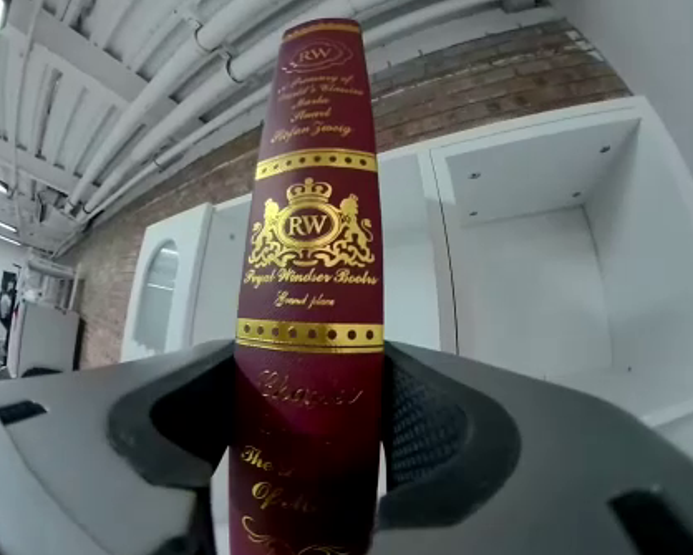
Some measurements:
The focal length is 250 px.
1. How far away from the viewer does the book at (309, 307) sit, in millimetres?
Close to 76 millimetres.
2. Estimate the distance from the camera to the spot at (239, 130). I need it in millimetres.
1017 millimetres or so.
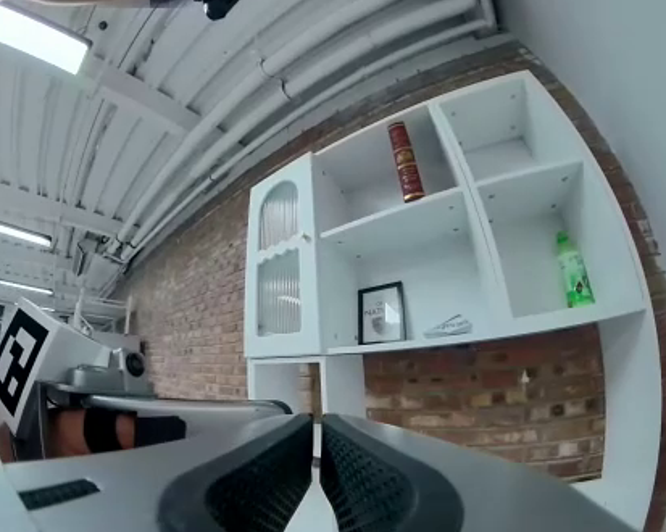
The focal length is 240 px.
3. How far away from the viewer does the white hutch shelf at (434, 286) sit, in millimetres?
Close to 712 millimetres.
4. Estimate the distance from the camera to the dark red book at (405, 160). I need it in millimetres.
609 millimetres or so.
